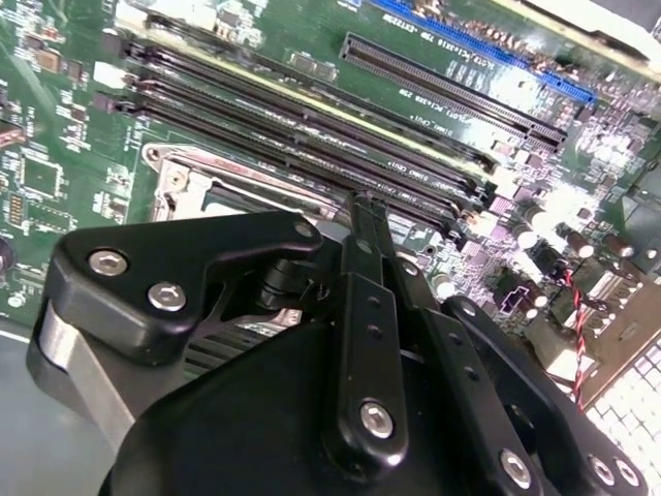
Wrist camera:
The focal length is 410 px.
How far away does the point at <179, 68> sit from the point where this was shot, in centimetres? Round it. 15 centimetres, roughly.
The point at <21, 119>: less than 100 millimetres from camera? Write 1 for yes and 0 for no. 0
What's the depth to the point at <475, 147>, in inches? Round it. Maybe 6 inches.
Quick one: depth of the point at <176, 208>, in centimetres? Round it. 17 centimetres, roughly.
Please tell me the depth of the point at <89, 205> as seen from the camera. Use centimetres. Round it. I'd say 18 centimetres.
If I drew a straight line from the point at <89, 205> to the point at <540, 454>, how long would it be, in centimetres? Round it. About 19 centimetres.
